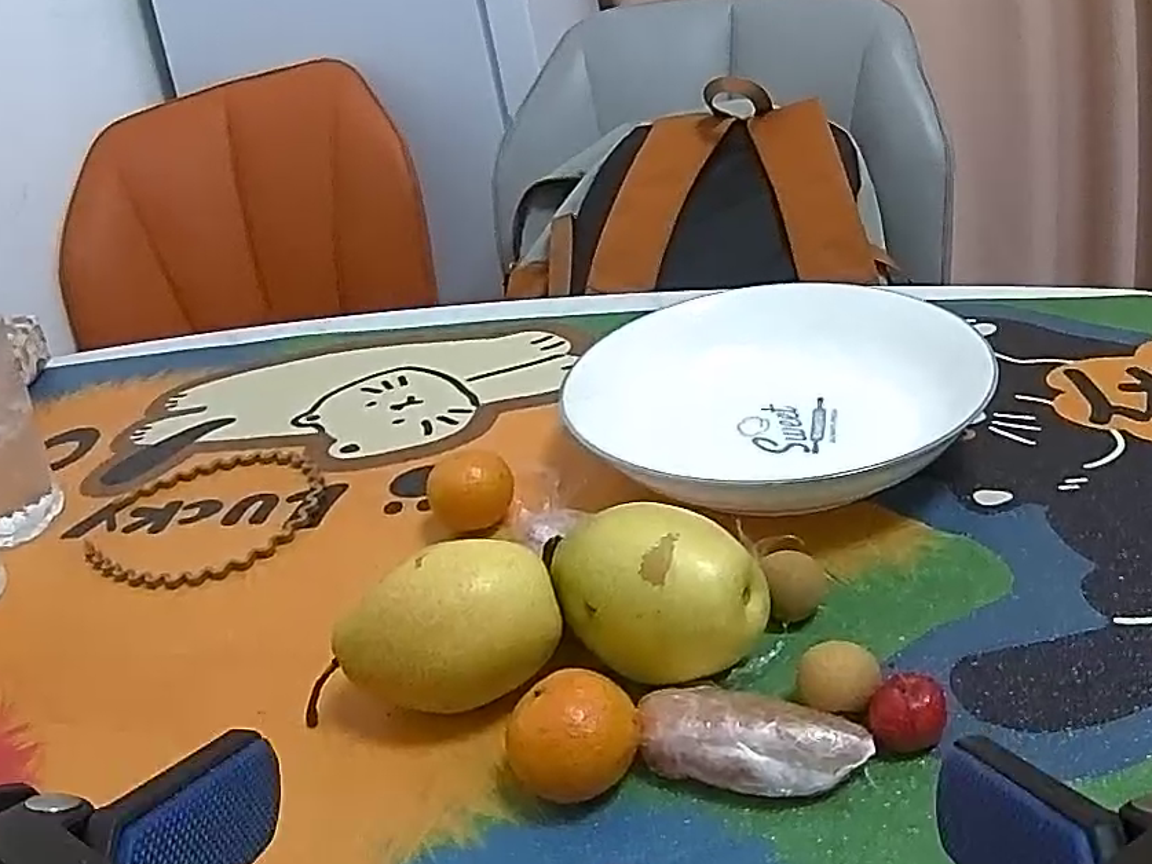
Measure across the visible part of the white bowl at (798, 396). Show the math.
Physical size ≈ 20.3 cm
Edges: (560, 398), (988, 398)
Size in pixels = 988 - 560 = 428 px
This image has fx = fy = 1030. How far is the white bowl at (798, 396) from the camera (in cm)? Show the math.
Depth = focal length · physical size / size in pixels = 1030 · 20.3 / 428 = 48.9 cm
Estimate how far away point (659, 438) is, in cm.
51.0
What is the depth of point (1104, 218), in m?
1.57
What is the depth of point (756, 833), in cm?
30.7
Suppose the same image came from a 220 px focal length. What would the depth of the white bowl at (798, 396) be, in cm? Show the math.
Depth = focal length · physical size / size in pixels = 220 · 20.3 / 428 = 10.4 cm
